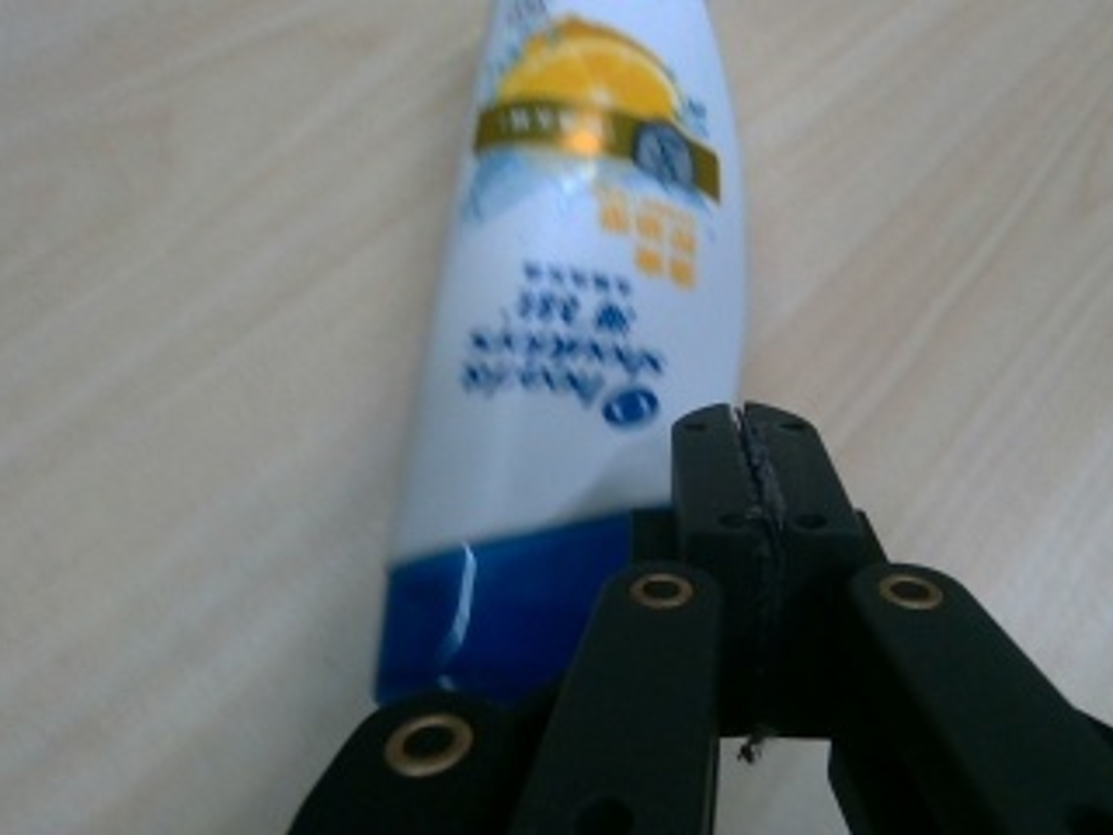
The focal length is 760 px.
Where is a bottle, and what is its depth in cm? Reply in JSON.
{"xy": [586, 335], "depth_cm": 13.7}
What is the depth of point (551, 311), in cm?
14.0
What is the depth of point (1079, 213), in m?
0.199
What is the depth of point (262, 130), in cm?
18.4
